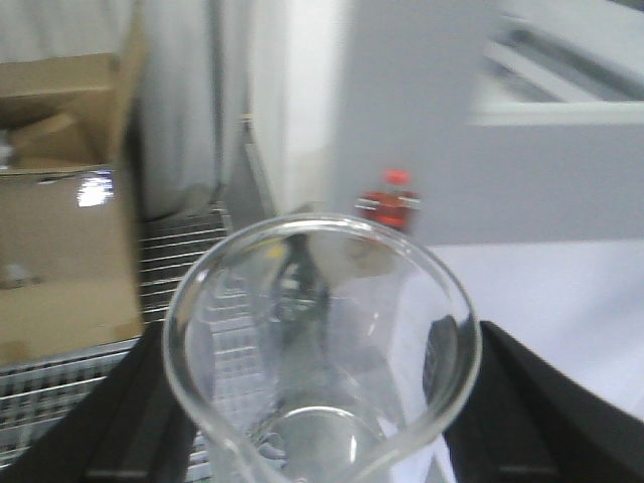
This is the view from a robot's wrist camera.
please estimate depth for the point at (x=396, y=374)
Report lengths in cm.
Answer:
11.2 cm
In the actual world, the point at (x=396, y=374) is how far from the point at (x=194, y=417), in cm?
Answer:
4.7 cm
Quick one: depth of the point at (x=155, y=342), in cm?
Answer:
9.7 cm
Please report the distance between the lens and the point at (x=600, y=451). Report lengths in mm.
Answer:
66 mm
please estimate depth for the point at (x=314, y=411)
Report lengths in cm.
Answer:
11.6 cm
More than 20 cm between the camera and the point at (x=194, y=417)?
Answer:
Nope
